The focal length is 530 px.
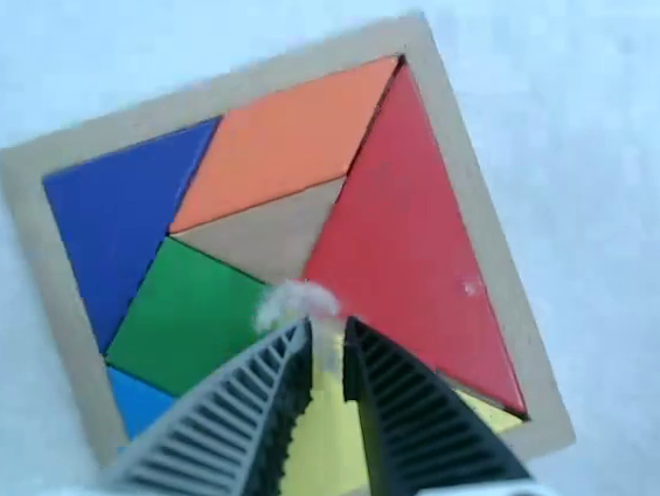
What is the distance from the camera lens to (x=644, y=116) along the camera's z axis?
13.8cm

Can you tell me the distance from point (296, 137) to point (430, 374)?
0.06 metres

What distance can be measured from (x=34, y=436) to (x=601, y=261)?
0.15 meters

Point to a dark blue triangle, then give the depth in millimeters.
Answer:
(116, 218), 126 millimeters

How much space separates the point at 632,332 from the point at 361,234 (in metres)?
0.08

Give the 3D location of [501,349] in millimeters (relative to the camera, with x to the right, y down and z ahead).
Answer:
(42, 25, 132)

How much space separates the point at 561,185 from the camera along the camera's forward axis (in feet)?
0.45

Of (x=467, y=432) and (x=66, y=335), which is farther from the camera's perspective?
(x=66, y=335)

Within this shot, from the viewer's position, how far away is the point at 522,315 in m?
0.14

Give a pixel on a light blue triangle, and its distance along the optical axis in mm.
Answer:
(139, 400), 130 mm

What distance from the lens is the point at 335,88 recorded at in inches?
5.03

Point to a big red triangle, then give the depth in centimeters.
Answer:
(405, 254), 12.9 centimeters

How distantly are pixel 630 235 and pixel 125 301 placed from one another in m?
0.13

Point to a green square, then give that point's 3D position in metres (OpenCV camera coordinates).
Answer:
(183, 317), at (-0.035, 0.017, 0.129)

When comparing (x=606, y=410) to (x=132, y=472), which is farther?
(x=606, y=410)

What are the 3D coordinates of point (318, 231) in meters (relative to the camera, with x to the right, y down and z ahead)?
(-0.003, -0.004, 0.129)

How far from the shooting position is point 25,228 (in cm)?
13.2

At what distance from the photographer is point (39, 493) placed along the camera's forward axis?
13.6 centimetres

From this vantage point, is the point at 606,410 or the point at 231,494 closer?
the point at 231,494

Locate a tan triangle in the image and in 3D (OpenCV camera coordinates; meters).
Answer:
[273, 229], at (-0.014, -0.004, 0.128)

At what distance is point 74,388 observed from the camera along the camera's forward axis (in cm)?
13.5

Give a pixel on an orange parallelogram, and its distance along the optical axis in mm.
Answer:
(283, 143), 127 mm

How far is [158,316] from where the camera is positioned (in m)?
0.13
